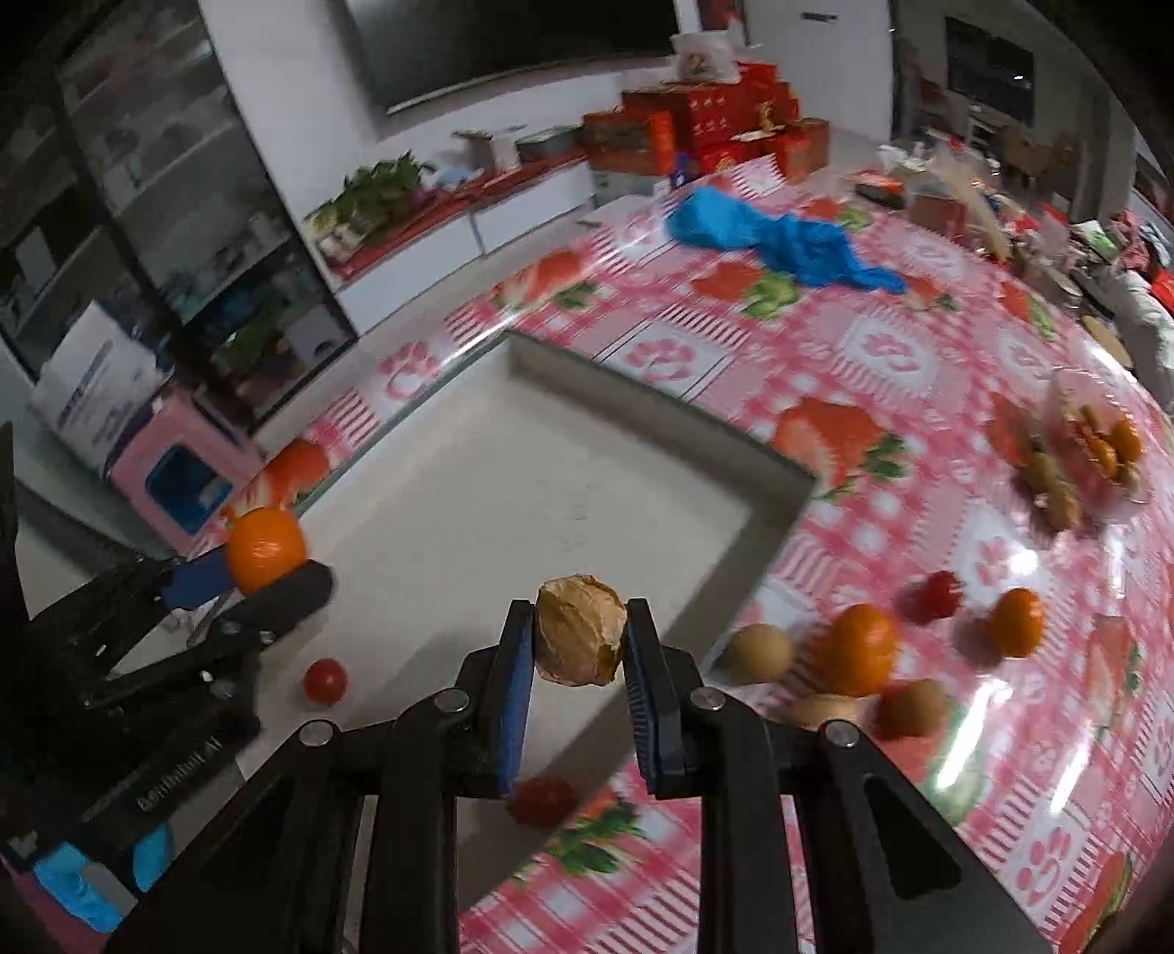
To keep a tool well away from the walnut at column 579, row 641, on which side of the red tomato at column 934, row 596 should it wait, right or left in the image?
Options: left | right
right
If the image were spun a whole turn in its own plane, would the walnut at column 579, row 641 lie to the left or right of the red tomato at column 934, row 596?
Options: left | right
left
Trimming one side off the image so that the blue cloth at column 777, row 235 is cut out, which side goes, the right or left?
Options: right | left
right
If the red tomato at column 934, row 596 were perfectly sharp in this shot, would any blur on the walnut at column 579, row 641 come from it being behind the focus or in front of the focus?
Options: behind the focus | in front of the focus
in front of the focus
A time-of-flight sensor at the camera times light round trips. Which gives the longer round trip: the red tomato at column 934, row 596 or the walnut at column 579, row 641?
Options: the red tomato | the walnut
the red tomato
